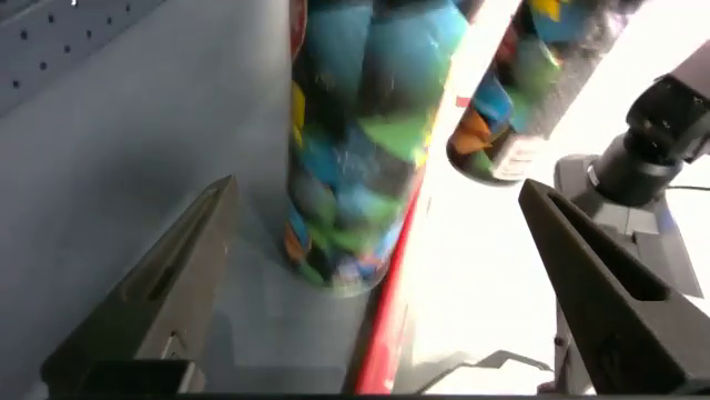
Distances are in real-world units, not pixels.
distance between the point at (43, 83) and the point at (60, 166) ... 4 in
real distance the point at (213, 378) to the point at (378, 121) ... 6 in
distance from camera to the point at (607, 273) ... 3 in
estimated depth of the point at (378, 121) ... 5 in
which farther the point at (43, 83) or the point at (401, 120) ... the point at (43, 83)
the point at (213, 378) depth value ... 7 in
